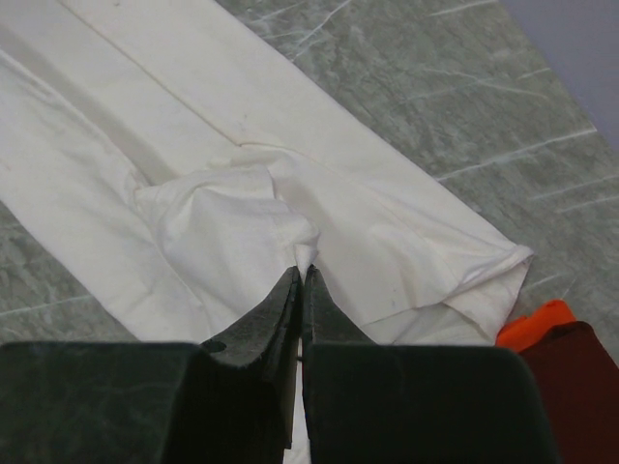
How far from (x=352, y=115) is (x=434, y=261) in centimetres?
14.6

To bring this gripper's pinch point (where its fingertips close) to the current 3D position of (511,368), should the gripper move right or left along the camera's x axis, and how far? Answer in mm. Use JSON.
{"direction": "right", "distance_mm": 22}

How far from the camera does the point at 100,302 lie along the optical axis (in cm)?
32.6

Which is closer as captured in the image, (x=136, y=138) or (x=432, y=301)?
(x=432, y=301)

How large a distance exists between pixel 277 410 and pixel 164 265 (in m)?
0.289

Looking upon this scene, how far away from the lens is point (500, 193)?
0.331m

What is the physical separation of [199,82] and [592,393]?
39.9 centimetres

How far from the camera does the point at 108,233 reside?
1.088ft

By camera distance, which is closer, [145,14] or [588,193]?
[588,193]

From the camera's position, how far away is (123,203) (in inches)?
13.14

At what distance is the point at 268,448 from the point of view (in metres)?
0.071

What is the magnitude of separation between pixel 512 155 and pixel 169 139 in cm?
30.5

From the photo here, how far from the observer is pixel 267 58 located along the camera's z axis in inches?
13.63

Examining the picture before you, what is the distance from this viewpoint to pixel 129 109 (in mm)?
343

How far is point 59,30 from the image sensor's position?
1.162 ft

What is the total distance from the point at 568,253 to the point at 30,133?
490mm

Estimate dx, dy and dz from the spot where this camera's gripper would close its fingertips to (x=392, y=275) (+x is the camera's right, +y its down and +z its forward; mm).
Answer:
(69, 21, 175)

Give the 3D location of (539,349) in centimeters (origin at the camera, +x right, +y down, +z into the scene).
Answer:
(16.0, 8.6, 27.1)

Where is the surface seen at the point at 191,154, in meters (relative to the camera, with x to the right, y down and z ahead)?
(-0.111, -0.067, 0.338)

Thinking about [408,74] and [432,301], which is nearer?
[432,301]

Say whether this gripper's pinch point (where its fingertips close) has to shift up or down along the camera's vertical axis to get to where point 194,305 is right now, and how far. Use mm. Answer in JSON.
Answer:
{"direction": "down", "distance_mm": 46}

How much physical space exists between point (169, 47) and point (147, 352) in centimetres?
38.3

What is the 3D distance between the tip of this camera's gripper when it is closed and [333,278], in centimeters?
17.9

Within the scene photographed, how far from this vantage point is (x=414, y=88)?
34.3 centimetres

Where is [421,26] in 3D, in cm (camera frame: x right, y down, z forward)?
(9.6, -18.8, 34.9)
